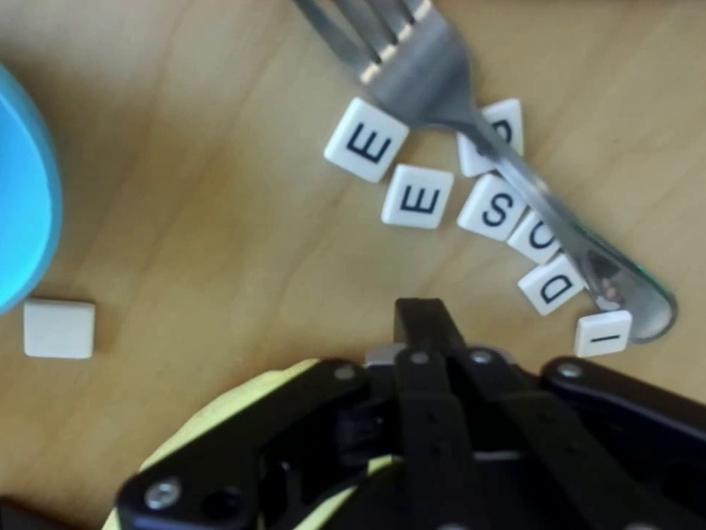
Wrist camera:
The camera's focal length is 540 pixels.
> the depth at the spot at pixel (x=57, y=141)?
0.134 m
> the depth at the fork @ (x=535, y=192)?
0.167 m
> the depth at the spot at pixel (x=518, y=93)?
0.160 m
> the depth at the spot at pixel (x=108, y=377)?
0.171 m
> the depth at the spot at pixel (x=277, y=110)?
0.144 m
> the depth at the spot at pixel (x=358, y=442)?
0.123 m
